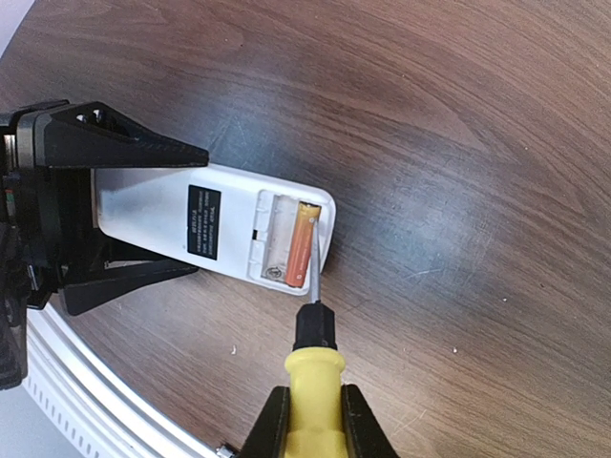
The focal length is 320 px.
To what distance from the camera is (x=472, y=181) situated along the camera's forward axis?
0.175m

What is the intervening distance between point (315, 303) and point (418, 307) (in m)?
0.096

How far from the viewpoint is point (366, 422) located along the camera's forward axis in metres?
0.068

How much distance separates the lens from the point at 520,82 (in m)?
0.172

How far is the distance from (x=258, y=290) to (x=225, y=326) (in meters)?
0.033

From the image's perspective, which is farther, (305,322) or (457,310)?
(457,310)

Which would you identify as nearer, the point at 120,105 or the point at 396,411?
the point at 396,411

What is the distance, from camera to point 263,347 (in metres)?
0.189

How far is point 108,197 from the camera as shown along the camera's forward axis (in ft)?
0.495

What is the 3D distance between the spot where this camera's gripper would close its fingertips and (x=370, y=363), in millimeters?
96

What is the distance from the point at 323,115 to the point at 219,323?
0.478ft

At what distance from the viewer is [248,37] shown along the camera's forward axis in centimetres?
20.5

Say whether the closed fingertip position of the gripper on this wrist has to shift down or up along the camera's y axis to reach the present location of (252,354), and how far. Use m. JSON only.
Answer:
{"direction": "down", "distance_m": 0.025}

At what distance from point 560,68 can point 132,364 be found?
1.271ft

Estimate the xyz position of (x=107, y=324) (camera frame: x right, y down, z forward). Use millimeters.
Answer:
(-158, 76, 211)

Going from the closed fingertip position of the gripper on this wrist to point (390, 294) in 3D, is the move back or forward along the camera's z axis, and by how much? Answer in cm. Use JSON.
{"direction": "forward", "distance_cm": 8.7}

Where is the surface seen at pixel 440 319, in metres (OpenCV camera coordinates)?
(0.076, 0.054, 0.173)

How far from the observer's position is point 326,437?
6.6 centimetres

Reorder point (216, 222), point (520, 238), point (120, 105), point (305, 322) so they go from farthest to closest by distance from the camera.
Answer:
1. point (120, 105)
2. point (520, 238)
3. point (216, 222)
4. point (305, 322)

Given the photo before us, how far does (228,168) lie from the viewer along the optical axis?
146 millimetres

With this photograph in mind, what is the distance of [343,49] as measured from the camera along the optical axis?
19.3cm

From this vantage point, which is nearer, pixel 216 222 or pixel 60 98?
pixel 216 222

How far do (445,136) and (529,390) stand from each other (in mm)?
174

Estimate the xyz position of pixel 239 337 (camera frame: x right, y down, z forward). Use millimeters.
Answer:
(-44, 69, 192)

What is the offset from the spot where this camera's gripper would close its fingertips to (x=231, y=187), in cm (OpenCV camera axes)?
(-3.6, -7.2, 4.8)

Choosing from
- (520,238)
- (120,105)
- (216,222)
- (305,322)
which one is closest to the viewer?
(305,322)

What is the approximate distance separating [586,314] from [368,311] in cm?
15.3
